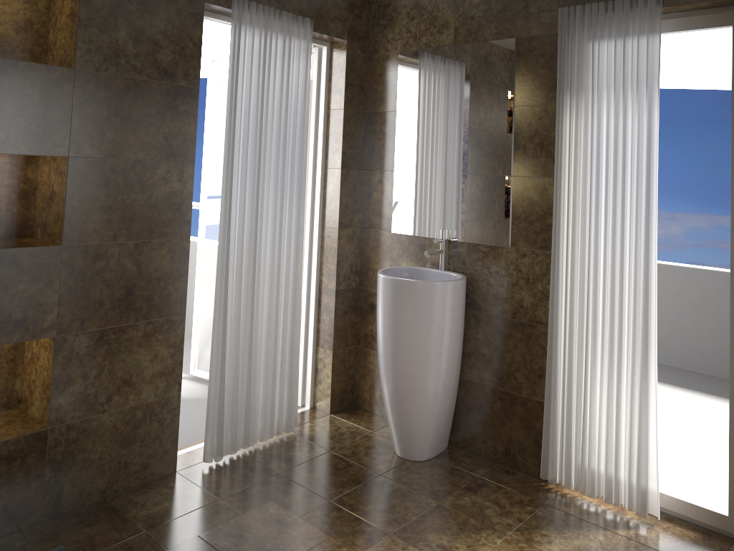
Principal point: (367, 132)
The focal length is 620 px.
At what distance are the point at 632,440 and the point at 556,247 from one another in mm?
856

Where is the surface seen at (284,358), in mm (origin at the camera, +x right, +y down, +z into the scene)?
(-438, 1192, 3279)

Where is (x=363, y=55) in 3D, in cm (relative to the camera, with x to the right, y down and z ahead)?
(-2, -48, 385)

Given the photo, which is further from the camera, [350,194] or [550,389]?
[350,194]

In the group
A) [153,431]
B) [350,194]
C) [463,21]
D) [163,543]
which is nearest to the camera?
[163,543]

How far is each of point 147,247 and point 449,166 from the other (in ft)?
5.27

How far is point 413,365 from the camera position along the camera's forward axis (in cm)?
299

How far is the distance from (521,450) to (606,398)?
54cm

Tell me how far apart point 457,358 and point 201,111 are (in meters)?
16.1

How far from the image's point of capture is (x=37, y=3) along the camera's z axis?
269cm

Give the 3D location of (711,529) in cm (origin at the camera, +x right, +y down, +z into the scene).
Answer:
(143, 165, 257)

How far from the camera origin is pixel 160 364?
9.19 feet

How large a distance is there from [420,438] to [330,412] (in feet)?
2.48

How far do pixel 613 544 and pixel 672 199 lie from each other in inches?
611

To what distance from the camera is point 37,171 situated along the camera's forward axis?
8.81 feet

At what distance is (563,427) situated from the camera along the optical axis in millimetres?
2844

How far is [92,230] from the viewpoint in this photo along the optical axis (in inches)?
101

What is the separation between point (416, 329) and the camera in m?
2.99

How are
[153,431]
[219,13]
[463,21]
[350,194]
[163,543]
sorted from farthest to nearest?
[350,194] → [463,21] → [219,13] → [153,431] → [163,543]

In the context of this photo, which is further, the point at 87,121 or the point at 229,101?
the point at 229,101

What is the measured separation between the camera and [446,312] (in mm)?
3015

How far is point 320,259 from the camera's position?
3746 millimetres

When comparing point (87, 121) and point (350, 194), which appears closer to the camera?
point (87, 121)
